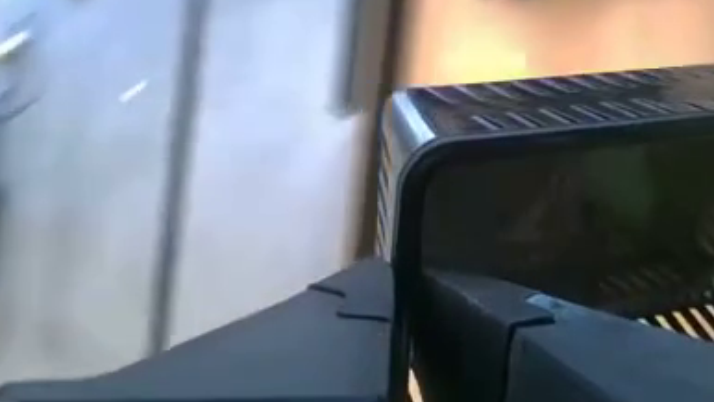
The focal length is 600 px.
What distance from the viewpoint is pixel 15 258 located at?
2219 millimetres

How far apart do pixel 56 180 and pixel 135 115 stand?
469 mm

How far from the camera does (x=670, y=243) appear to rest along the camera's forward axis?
0.171 meters

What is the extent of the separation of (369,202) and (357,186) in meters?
0.016

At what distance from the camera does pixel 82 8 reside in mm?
2113

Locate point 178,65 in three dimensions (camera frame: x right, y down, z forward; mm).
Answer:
(-542, -411, 1802)

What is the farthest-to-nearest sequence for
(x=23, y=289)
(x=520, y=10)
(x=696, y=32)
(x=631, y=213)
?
(x=23, y=289)
(x=520, y=10)
(x=696, y=32)
(x=631, y=213)

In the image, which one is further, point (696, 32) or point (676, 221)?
point (696, 32)

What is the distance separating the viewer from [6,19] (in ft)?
7.883

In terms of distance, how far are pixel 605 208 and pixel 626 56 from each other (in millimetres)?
244

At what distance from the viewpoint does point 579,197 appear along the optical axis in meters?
0.157

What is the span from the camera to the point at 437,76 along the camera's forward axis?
43.4 centimetres

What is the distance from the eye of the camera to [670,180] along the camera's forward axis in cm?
16.2

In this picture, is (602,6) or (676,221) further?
(602,6)

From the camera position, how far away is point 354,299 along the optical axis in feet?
0.251

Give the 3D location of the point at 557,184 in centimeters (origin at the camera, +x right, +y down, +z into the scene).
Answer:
(5.1, -0.4, 15.4)

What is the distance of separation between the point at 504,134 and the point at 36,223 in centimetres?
237.9

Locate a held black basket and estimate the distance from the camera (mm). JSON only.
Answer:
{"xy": [626, 180], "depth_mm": 159}
